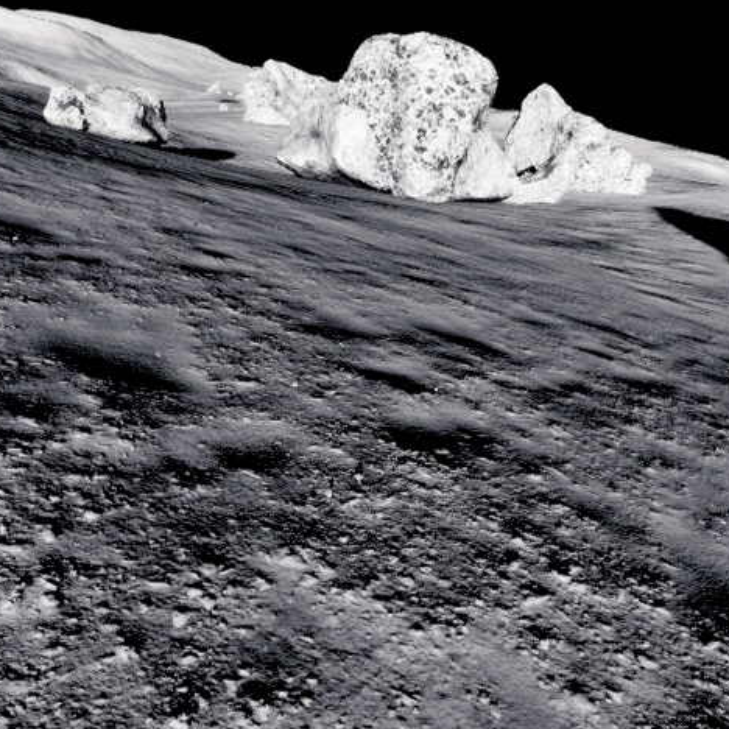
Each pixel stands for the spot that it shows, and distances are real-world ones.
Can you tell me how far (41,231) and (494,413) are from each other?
5.98m

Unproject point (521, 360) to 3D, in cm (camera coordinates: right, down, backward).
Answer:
(192, -3, -624)

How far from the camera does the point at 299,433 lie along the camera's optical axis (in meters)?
3.44

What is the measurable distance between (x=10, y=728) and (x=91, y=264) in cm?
520

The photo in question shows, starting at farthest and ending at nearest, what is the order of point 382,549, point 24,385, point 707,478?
point 707,478, point 24,385, point 382,549

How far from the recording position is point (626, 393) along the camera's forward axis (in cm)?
607

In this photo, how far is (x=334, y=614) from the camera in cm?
211

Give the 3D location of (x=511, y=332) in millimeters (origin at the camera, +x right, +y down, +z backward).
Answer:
(2120, -436, -7344)

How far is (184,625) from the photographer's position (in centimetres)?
190

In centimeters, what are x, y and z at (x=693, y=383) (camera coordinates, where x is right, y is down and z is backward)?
(468, 30, -723)

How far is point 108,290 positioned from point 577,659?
503cm

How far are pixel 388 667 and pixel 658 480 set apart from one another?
321 cm

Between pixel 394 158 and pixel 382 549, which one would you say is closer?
pixel 382 549

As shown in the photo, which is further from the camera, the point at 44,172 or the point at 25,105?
the point at 25,105

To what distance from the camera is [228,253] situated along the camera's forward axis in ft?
25.0

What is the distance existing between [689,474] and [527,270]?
9.55m

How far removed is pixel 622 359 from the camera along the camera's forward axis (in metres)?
7.52

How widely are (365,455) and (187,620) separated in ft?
5.52

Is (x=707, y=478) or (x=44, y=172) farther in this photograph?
(x=44, y=172)

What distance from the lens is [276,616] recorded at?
80.1 inches

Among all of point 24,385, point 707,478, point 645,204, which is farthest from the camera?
point 645,204

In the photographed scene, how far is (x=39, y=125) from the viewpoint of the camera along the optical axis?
20725 mm

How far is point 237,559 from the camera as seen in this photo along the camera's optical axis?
226cm
